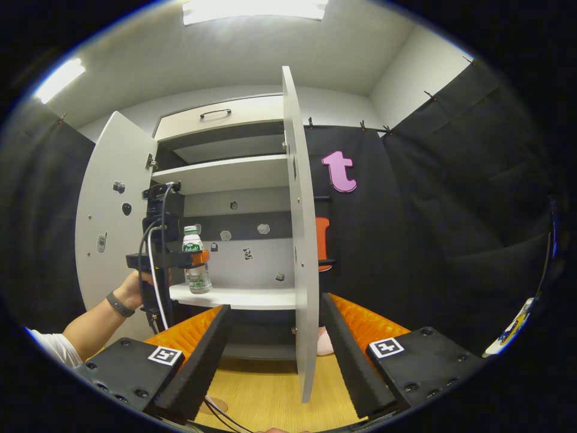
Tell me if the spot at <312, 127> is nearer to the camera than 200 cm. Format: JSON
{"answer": true}
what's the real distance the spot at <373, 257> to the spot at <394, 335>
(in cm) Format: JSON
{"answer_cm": 100.8}
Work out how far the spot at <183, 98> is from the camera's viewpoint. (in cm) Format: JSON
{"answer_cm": 150.3}
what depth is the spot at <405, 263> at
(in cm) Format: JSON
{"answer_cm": 92.9}
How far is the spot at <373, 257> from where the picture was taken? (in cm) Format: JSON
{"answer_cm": 97.6}
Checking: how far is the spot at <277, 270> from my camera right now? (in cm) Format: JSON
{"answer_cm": 80.1}
